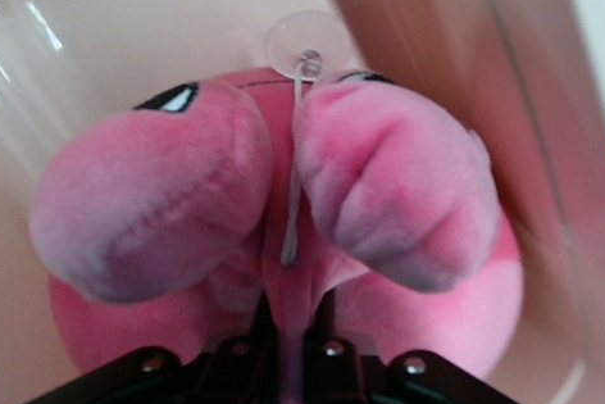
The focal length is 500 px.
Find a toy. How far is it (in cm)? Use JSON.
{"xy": [162, 214], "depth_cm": 12.9}
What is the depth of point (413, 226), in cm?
13.9
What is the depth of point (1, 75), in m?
0.228
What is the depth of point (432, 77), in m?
0.260
